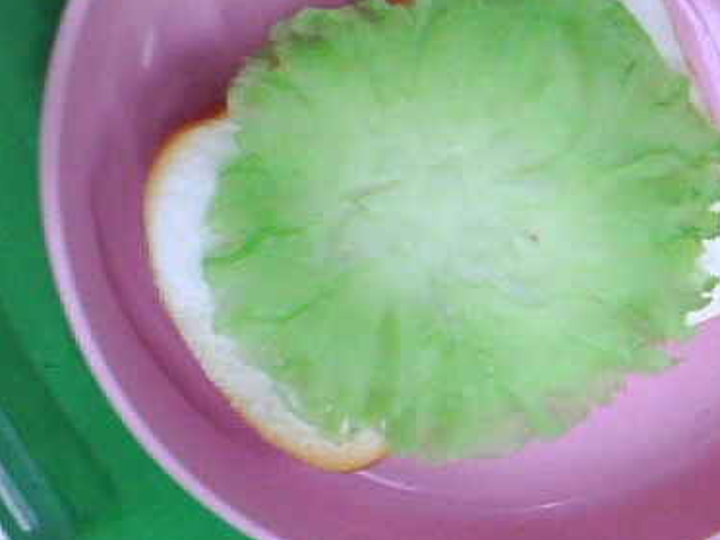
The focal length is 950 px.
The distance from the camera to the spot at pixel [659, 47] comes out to 0.205m.
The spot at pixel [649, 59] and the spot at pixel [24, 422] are 0.178m apart.
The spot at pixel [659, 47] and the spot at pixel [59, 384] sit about 0.168m from each other.
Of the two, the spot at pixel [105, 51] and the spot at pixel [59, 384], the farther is the spot at pixel [59, 384].
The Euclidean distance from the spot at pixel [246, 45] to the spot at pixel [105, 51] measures 0.032m.
